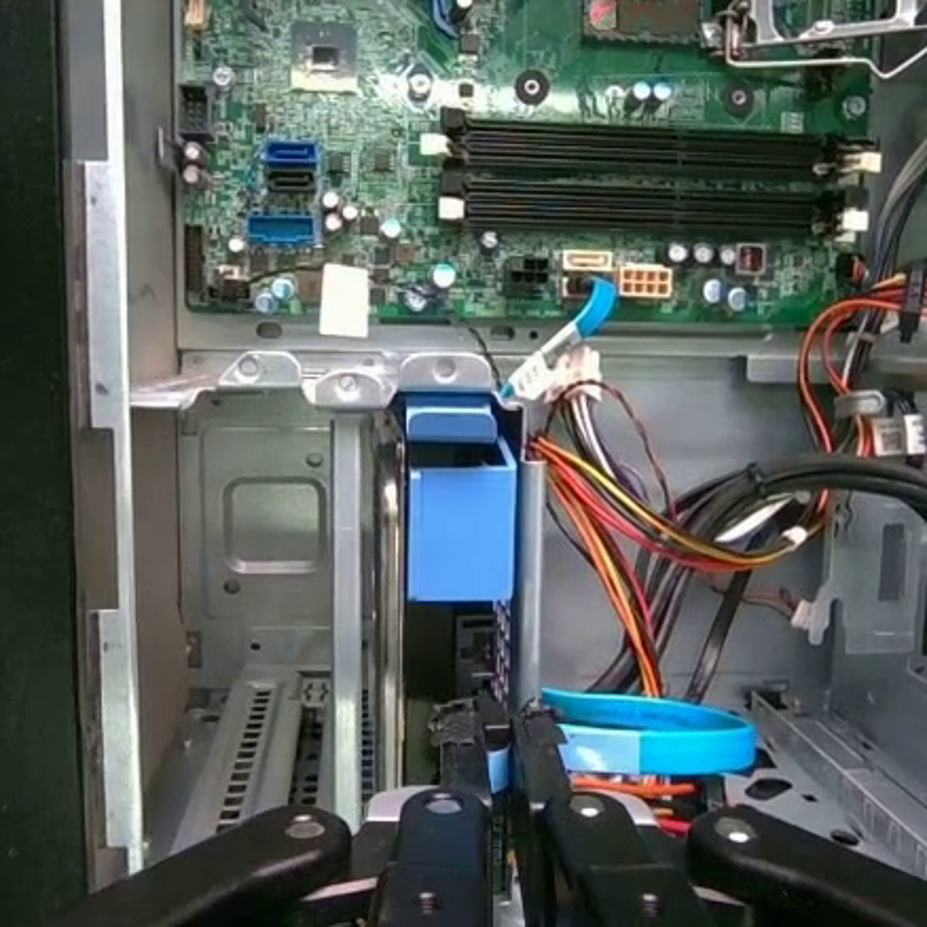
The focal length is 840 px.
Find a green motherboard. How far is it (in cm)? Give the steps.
Position in the image: (475, 106)
Edges: (179, 113), (866, 119)
Apparent size = √((866 - 179)² + (119 - 113)²) = 687 px
Real size ≈ 24.7 cm
Distance = focal length · real size / apparent size = 840 · 24.7 / 687 = 30.2 cm
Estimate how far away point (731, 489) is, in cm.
27.5
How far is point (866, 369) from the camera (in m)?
0.298
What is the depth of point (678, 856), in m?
0.103
